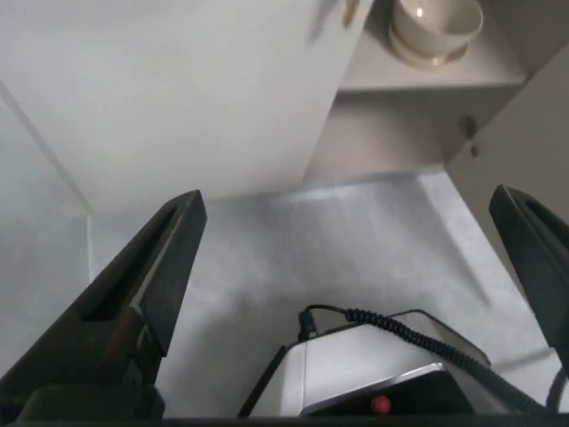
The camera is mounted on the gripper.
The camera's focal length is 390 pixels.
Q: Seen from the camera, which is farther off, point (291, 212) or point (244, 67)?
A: point (291, 212)
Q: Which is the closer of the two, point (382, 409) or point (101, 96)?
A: point (101, 96)
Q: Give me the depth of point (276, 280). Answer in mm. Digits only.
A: 846
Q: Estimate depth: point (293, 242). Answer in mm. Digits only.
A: 887
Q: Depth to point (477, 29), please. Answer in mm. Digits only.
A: 553
